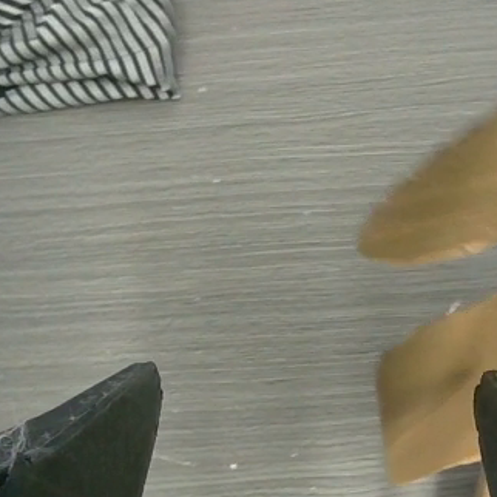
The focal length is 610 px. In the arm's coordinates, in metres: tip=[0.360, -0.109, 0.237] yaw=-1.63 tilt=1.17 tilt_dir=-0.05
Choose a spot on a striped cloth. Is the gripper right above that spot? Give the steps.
Striped cloth: pixel (2, 22)
Where the gripper would land: (323, 436)
Error right in the picture ~ -0.223 m
Error up in the picture ~ 0.274 m
Picture right, in the arm's axes = (cos(yaw), sin(yaw)) = (cos(-1.63), sin(-1.63)) = (-0.059, -0.998)
Picture up, in the arm's axes = (-sin(yaw), cos(yaw)) = (0.998, -0.059)
Move = error right * picture right + error up * picture up = -0.223 * (-0.059, -0.998) + 0.274 * (0.998, -0.059) = (0.287, 0.206) m
Goal = tip + move = (0.360, -0.109) + (0.287, 0.206) = (0.647, 0.097) m
Length of the move = sqrt(0.287**2 + 0.206**2) = 0.353 m
Lined up (within 0.02 m)? 0.353 >= 0.02, so no
